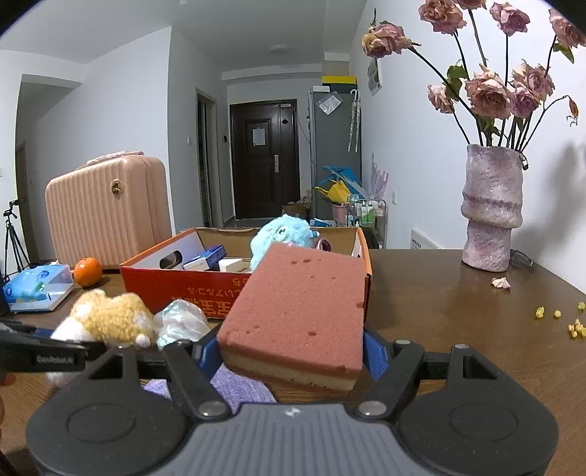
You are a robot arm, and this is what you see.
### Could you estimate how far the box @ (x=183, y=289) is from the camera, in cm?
Roughly 31.2cm

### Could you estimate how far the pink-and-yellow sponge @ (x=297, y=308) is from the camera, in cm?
Roughly 13.2cm

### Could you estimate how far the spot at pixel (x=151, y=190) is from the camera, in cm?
Roughly 49.2cm

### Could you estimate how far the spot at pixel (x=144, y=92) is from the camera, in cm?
Roughly 213.8cm

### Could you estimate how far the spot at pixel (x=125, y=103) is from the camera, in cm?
Roughly 216.9cm

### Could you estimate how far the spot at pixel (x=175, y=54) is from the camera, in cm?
Roughly 211.8cm

